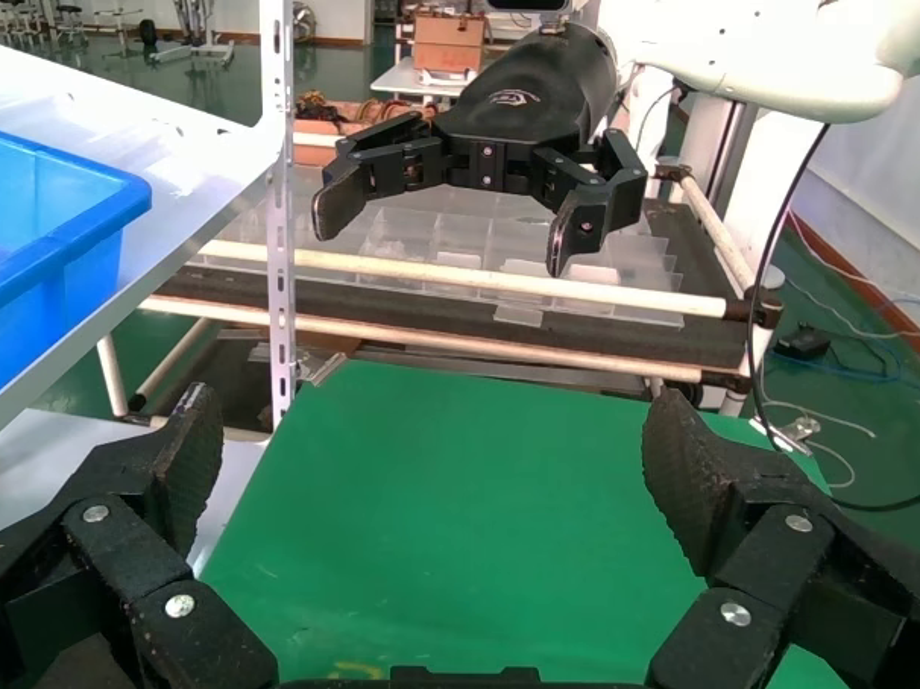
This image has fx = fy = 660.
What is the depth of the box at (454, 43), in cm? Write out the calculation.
Actual size: about 31.4 cm
Endpoints: (415, 42), (482, 45)
Size in pixels = sqrt((482 - 415)^2 + (45 - 42)^2) = 67 px
Depth = focal length * actual size / size in pixels = 660 * 31.4 / 67 = 309.3 cm
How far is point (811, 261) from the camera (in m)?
3.23
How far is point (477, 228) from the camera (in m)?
1.19
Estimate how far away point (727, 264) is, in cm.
111.1
